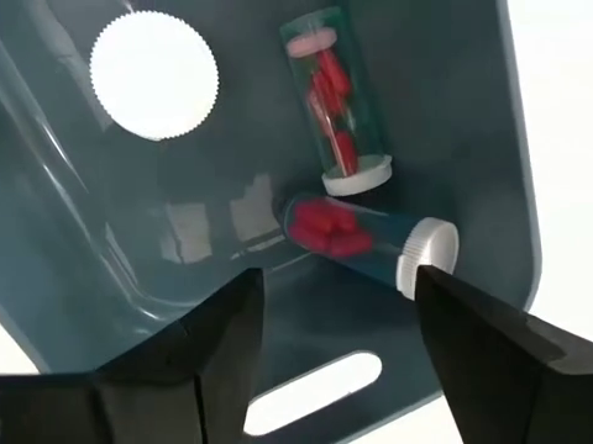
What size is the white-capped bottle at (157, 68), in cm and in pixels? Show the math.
Real size: about 2.7 cm
Edge pixels: (113, 120), (193, 29)
Size in the image = sqrt((193 - 113)^2 + (120 - 29)^2) = 121 px
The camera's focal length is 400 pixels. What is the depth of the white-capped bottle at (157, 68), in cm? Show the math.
Distance from the camera = focal length * real size / size in the image = 400 * 2.7 / 121 = 8.9 cm
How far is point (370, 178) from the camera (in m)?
0.149
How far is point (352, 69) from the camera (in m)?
0.147
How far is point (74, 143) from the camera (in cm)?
14.4
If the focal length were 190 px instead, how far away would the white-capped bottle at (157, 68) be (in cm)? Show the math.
Distance from the camera = focal length * real size / size in the image = 190 * 2.7 / 121 = 4.2 cm
